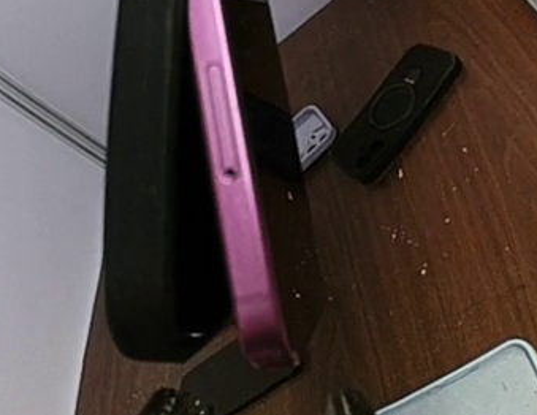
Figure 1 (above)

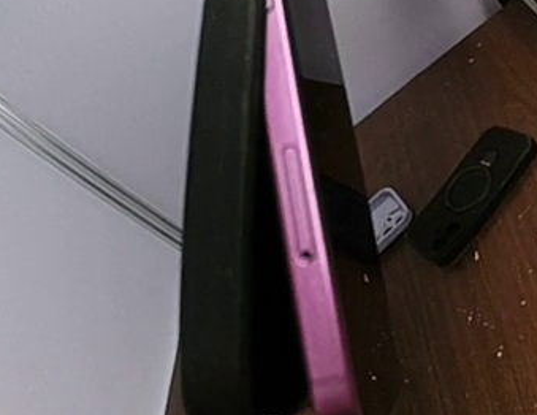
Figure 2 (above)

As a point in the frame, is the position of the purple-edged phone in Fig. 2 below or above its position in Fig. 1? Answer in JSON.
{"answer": "below"}

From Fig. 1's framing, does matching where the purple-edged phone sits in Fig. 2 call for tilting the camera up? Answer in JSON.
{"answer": "yes"}

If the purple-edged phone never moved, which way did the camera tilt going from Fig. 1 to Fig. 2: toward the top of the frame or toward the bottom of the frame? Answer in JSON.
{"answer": "toward the top of the frame"}

